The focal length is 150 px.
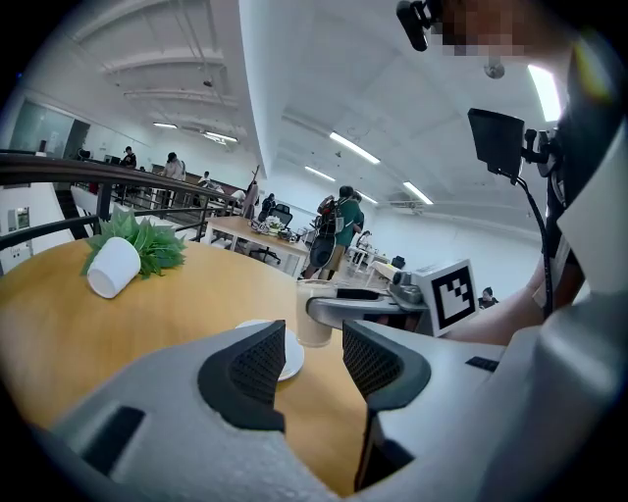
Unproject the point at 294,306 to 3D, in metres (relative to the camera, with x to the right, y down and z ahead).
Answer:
(-0.062, 0.190, 0.472)

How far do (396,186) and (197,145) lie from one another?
764.2 cm

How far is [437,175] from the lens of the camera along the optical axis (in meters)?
3.172

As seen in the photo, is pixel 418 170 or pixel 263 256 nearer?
pixel 263 256

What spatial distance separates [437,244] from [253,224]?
213.81 inches

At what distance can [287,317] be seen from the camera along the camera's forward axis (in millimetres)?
401

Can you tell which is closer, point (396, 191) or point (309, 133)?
point (309, 133)

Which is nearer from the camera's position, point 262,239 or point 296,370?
point 296,370

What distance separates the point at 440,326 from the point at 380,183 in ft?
20.061

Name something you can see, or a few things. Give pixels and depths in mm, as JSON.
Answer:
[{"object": "dish", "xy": [292, 358], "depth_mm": 261}, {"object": "cup", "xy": [312, 332], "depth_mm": 173}]

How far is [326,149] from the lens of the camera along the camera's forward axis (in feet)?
13.661

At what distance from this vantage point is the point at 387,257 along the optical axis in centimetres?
568.2

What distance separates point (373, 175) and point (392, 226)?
2.362 m

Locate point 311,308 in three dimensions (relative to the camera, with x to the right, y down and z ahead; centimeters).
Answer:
(-0.2, 6.6, 15.8)

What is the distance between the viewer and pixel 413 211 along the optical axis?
479.3cm

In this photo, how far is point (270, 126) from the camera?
2546 millimetres

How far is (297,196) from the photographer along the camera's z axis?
5570 mm

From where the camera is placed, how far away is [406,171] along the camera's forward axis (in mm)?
3675
